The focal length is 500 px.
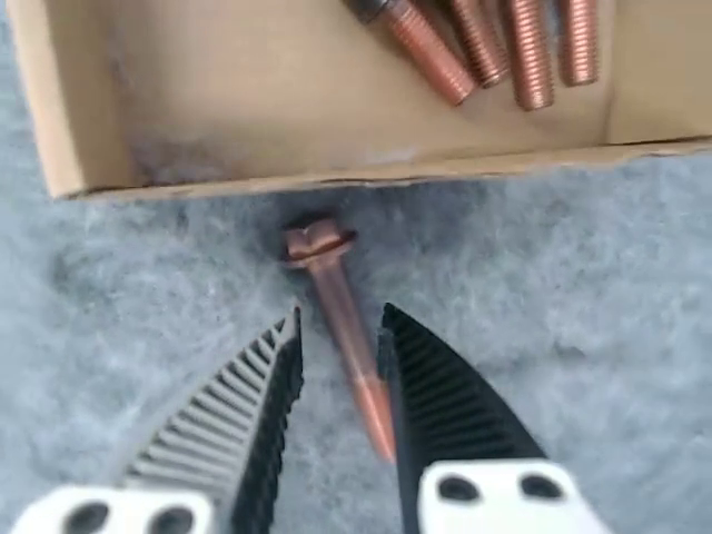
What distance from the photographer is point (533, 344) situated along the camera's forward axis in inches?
5.78

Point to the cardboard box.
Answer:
[335,166]

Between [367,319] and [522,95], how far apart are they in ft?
0.24

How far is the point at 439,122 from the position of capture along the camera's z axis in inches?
5.26

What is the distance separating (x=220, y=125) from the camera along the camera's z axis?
0.412ft

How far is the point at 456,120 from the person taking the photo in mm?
134

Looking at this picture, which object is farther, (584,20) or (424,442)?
(584,20)

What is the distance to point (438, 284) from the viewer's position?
14.0cm

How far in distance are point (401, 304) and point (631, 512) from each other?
0.10 m

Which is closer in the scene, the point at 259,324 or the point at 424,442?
the point at 424,442

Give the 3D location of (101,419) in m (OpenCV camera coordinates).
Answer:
(-0.066, 0.038, 0.131)

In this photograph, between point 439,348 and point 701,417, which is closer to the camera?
point 439,348

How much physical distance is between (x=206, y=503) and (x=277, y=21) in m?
0.11

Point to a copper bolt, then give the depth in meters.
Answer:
[329,289], 0.132 meters

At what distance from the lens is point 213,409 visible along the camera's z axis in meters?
0.09

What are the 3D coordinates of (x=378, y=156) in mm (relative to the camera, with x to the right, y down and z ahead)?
(6, -31, 132)

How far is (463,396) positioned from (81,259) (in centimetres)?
9.7

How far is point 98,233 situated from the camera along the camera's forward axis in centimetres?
12.5

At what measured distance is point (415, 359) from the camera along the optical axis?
0.11 metres
